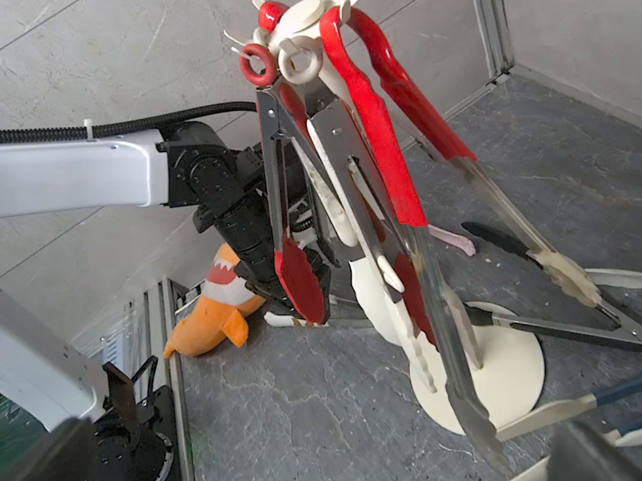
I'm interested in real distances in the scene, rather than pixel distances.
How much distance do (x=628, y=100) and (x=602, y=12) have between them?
4.92 inches

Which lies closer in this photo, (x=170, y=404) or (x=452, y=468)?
(x=452, y=468)

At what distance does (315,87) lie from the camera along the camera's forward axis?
0.251 m

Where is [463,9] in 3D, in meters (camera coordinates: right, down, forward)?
(0.250, -0.379, 0.766)

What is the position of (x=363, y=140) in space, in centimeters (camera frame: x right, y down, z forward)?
(2.4, -5.4, 25.8)

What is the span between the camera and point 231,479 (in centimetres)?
57.7

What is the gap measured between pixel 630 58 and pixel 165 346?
0.766 meters

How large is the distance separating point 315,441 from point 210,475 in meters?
0.137

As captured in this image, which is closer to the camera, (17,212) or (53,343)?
(17,212)

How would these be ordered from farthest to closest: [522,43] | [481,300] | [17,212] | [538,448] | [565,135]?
[522,43] → [565,135] → [481,300] → [538,448] → [17,212]

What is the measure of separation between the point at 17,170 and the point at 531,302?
1.676 ft

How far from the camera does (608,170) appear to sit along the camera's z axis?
1.908ft

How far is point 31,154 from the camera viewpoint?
35.5 centimetres

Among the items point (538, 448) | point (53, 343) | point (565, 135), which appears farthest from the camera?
point (565, 135)

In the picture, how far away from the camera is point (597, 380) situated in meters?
0.461

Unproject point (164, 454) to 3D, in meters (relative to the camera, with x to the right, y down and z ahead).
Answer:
(-0.190, 0.238, 0.610)

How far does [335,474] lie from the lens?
0.525 metres

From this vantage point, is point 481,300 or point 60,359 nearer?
point 60,359

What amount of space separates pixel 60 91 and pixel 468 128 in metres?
0.615

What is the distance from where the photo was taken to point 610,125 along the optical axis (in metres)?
0.621

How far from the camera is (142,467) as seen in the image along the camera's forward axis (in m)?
0.582

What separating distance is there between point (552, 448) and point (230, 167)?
1.194ft

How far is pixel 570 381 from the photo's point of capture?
47.2cm
